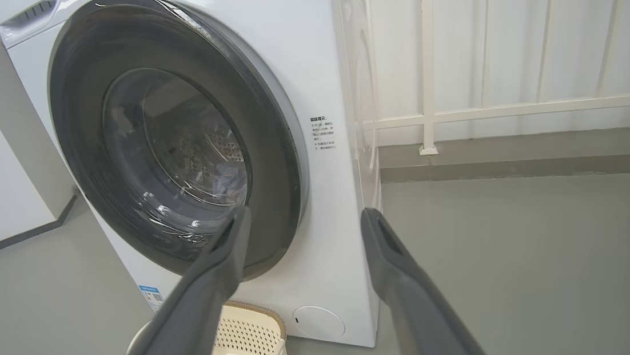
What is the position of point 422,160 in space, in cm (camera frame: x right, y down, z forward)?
(42.6, -6.6, 113.1)

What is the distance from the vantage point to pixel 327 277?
18.94 inches

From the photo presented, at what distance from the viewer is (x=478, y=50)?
1021 mm

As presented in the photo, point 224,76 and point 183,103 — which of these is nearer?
point 224,76

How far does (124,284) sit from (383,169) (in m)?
1.004

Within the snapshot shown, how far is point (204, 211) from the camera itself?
1.817ft

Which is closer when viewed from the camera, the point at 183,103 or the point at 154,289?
the point at 183,103

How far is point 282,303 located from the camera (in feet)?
1.772

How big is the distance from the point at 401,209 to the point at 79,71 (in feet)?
3.040

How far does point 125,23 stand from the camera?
31.9 cm

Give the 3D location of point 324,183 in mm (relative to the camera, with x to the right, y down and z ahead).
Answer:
(14, 9, 405)

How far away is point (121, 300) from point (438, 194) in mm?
1098

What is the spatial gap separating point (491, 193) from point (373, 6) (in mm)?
795

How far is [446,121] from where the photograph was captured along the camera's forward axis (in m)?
1.120

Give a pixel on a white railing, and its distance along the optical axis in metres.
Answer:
(503, 109), 1.076 metres

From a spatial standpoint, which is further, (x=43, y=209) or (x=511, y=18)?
(x=43, y=209)

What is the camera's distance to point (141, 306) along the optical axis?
774 mm

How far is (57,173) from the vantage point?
144.8 cm
